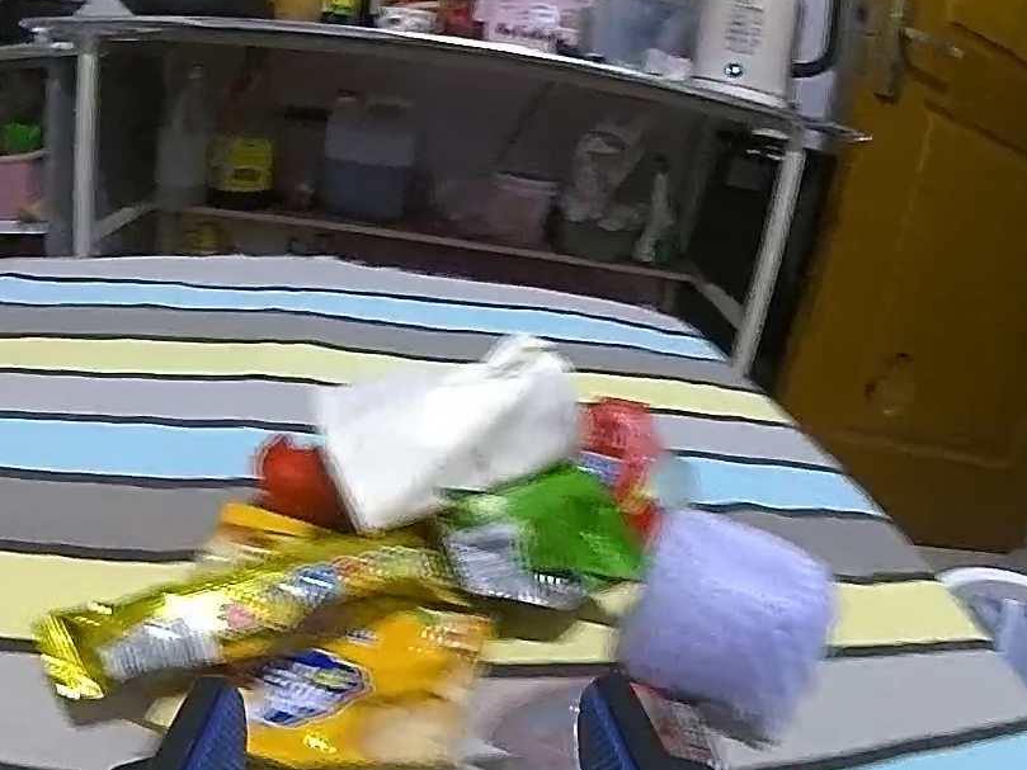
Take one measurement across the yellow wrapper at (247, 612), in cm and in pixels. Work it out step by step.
Physical size ≈ 2.5 cm
Endpoints: (235, 567), (259, 656)
Apparent size = √((259 − 235)² + (656 − 567)²) = 92 px
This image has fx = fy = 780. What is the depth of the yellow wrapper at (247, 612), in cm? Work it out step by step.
Distance = focal length × physical size / apparent size = 780 × 2.5 / 92 = 21.2 cm
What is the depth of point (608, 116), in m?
1.126
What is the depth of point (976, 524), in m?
1.360
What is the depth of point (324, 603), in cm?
21.6
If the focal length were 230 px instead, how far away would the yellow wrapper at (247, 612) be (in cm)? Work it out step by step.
Distance = focal length × physical size / apparent size = 230 × 2.5 / 92 = 6.2 cm
